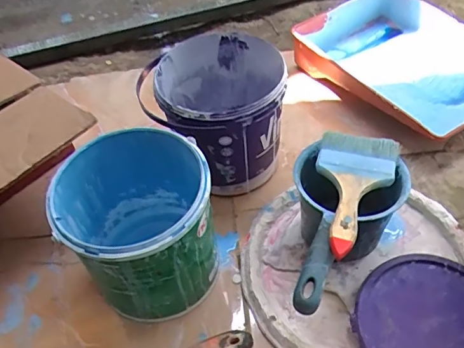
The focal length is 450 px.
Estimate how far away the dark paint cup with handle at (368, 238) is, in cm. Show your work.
Edges: (314, 141), (314, 312)
Physical size ≈ 21.3 cm
Size in the image = 312 - 141 = 171 px
Distance = focal length * physical size / size in the image = 450 * 21.3 / 171 = 56.1 cm
